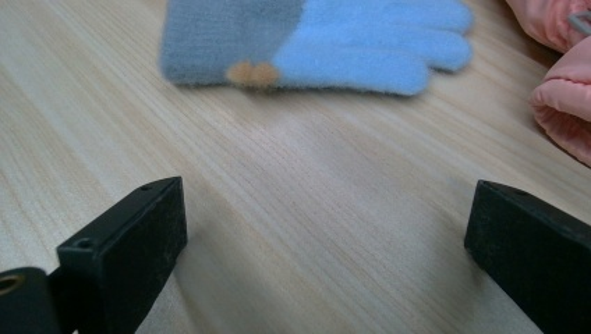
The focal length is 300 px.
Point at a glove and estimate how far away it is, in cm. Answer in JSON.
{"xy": [364, 45], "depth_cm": 12.8}
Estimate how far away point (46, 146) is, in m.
0.114
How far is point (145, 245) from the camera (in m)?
0.063
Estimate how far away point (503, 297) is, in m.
0.090
